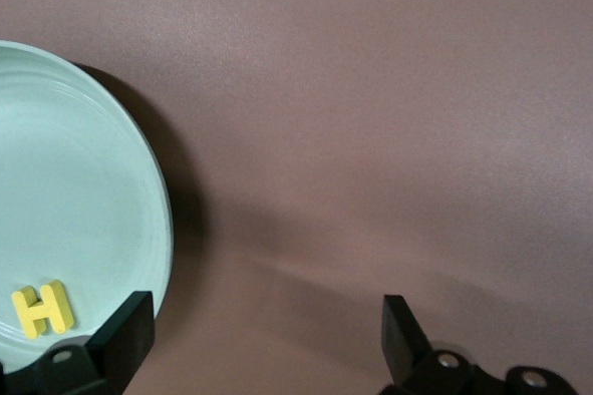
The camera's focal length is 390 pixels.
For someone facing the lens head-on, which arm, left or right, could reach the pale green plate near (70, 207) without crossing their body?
right

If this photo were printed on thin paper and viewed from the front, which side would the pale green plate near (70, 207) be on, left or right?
left

